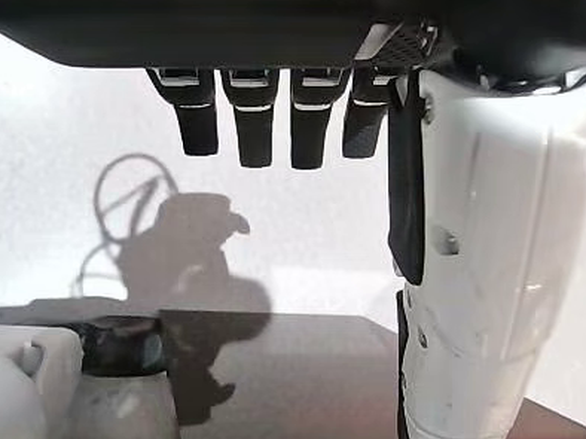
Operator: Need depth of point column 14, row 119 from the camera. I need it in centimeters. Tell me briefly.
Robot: Approximately 56.1 cm.
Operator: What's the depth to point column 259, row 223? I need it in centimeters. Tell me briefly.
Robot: Estimated at 63.4 cm.
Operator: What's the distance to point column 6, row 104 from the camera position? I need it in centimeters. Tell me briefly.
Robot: Roughly 56.1 cm from the viewpoint.
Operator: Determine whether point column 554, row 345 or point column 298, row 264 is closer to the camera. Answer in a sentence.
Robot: Point column 298, row 264 is the nearer one.
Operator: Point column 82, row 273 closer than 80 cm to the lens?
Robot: yes
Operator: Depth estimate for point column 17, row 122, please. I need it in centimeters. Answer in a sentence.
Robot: I'd say 56.2 cm.
